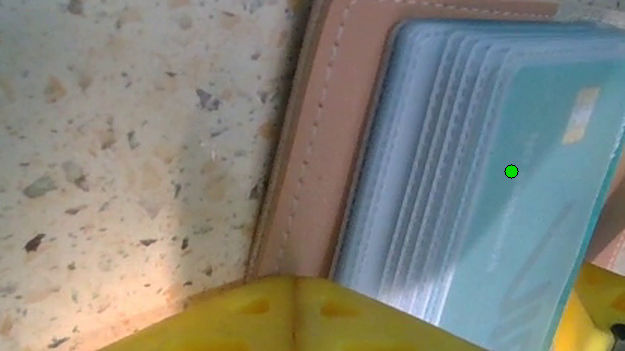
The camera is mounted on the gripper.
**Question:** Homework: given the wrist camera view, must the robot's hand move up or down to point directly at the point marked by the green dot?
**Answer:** up

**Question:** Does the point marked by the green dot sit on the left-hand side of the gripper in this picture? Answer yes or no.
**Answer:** no

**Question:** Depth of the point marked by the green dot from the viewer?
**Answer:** ~9.6 cm

